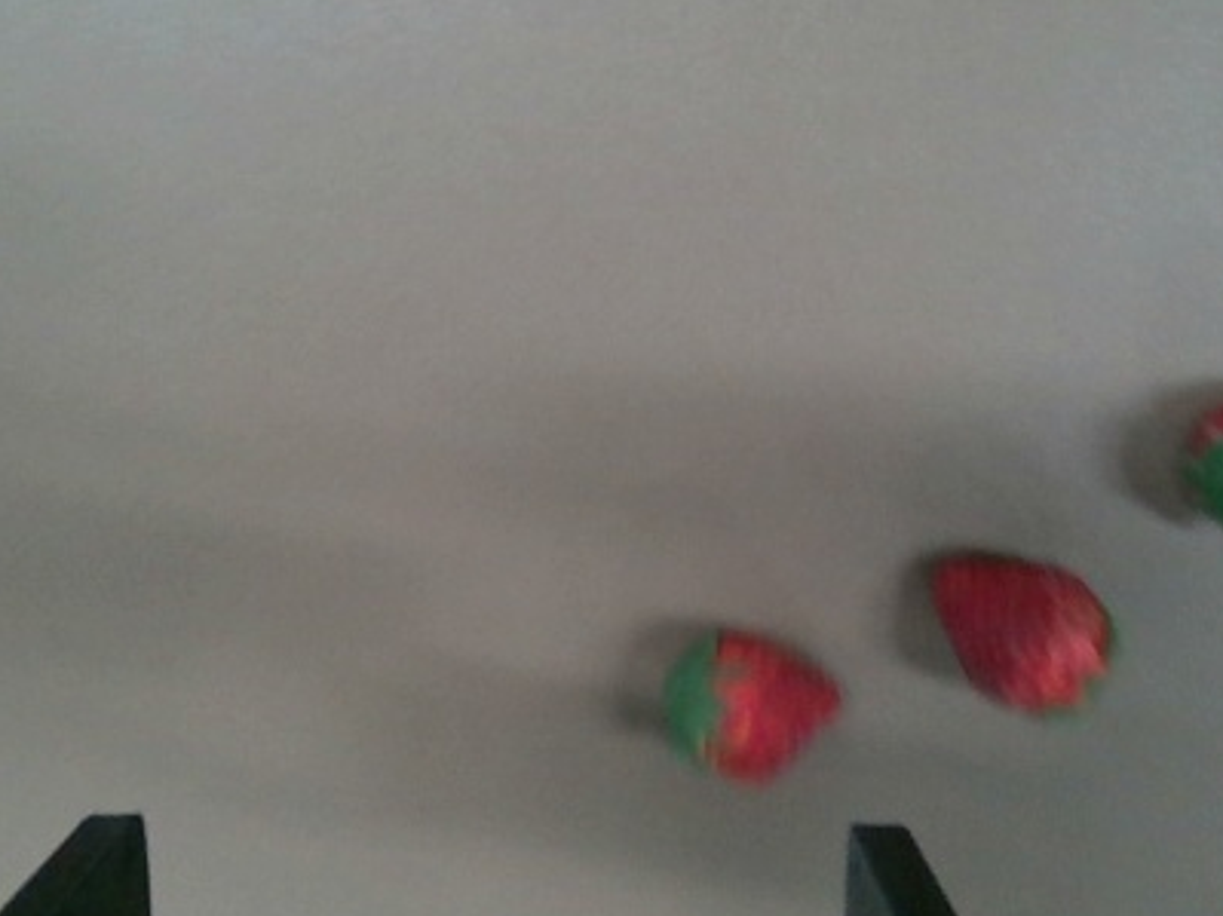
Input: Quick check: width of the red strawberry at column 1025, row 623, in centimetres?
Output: ~3.3 cm.
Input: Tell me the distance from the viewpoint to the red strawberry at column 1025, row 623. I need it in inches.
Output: ~9.5 in.
